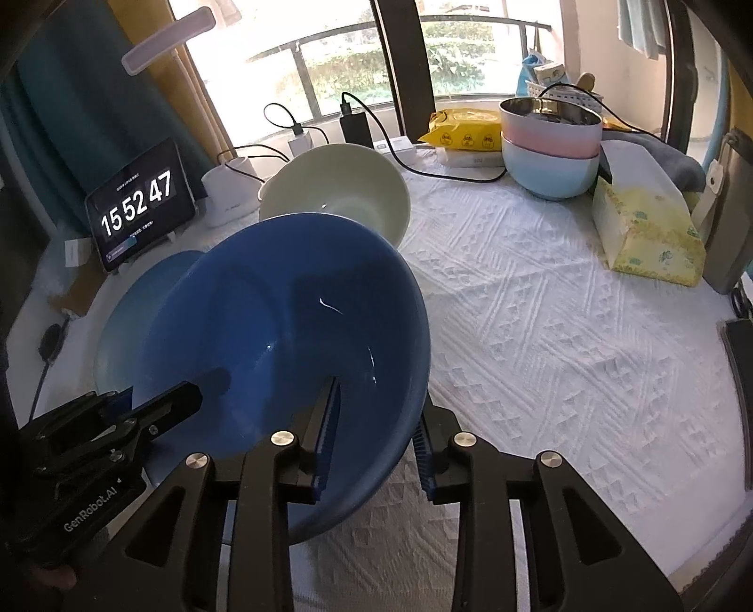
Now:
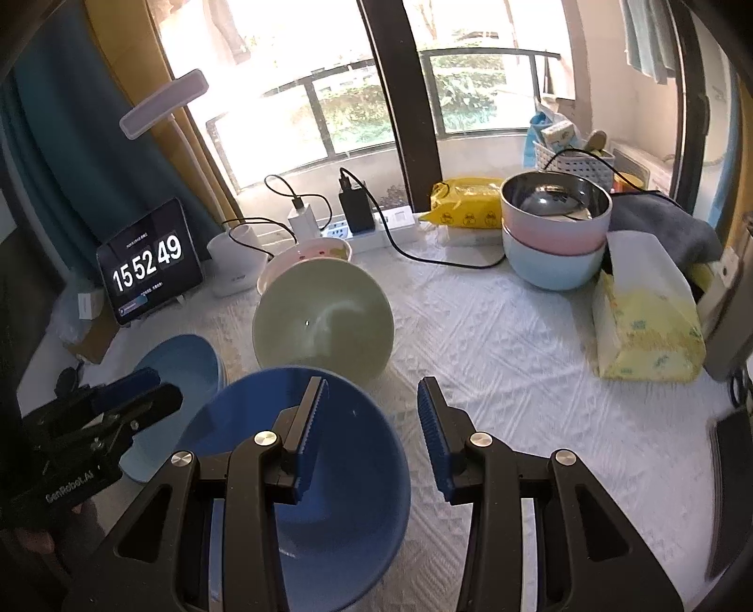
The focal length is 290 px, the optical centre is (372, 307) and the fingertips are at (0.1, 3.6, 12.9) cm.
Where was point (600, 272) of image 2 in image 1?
[597, 181]
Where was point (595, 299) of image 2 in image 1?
[594, 207]
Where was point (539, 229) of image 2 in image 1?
[539, 131]
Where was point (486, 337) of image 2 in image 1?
[495, 232]
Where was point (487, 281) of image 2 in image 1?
[488, 192]
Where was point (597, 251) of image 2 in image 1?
[594, 158]
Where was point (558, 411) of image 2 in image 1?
[577, 295]
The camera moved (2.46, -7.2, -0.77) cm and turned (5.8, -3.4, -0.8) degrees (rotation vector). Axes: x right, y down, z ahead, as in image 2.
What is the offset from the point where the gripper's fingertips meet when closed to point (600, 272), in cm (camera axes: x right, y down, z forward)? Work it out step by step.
In image 1: (597, 181)
Lens distortion: too large to triangulate
Depth ≈ 23.1 cm
Right of the camera ≈ 23.6 cm
Down from the camera ≈ -3.6 cm
Offset = (right, down, depth) − fingertips = (23.6, -3.6, 23.1) − (0.1, 3.6, 12.9) = (23.5, -7.2, 10.2) cm
Between the fingers? no
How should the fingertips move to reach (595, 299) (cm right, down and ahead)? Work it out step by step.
In image 1: (594, 207)
Lens distortion: too large to triangulate
Depth ≈ 22.2 cm
Right of the camera ≈ 21.8 cm
Down from the camera ≈ -0.8 cm
Offset = (right, down, depth) − fingertips = (21.8, -0.8, 22.2) − (0.1, 3.6, 12.9) = (21.7, -4.4, 9.3) cm
Between the fingers? no
